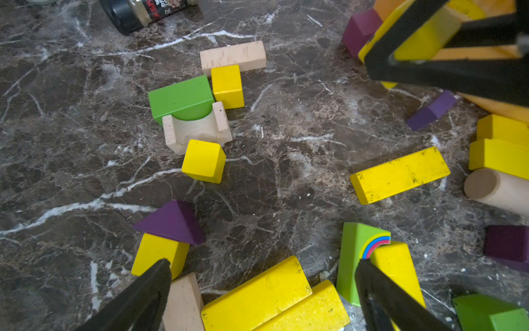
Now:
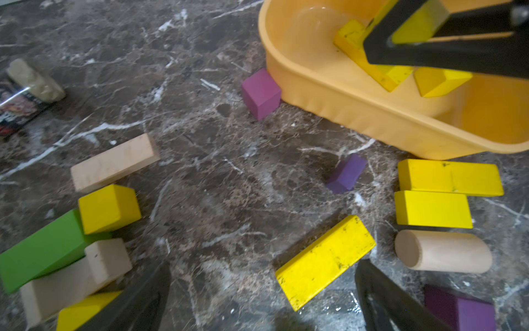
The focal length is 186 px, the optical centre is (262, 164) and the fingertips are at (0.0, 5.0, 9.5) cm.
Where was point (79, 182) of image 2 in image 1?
[205, 63]
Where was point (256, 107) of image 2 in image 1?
[361, 36]
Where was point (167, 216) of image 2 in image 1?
[264, 110]
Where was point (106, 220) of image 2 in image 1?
[230, 88]
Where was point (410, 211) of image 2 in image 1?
[488, 155]
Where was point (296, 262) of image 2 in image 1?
[375, 167]
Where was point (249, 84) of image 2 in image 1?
[358, 17]
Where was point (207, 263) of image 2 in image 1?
[293, 154]
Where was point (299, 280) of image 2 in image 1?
[376, 181]
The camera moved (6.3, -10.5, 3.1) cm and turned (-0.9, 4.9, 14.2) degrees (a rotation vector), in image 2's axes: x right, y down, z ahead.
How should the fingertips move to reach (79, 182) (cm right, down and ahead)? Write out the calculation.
Match in image 1: (205, 63)
Lens distortion: small, but non-square pixels can throw off triangulation
Depth ≈ 17.3 cm
Right of the camera = (x − centre x) × depth ÷ focal length = (79 − 262) × 17.3 ÷ 186 = -17.0 cm
Down from the camera = (y − centre y) × depth ÷ focal length = (182 − 164) × 17.3 ÷ 186 = 1.7 cm
From the fingertips = (right, down, depth) − fingertips = (-17.0, 1.7, 17.3) − (0.0, 5.0, 9.5) = (-17.0, -3.3, 7.8) cm
Between the fingers? no
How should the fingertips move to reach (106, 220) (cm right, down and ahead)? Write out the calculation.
Match in image 1: (230, 88)
Lens distortion: small, but non-square pixels can throw off triangulation
Depth ≈ 15.2 cm
Right of the camera ≈ -12.8 cm
Down from the camera ≈ 4.3 cm
From the fingertips = (right, down, depth) − fingertips = (-12.8, 4.3, 15.2) − (0.0, 5.0, 9.5) = (-12.8, -0.7, 5.7) cm
Between the fingers? no
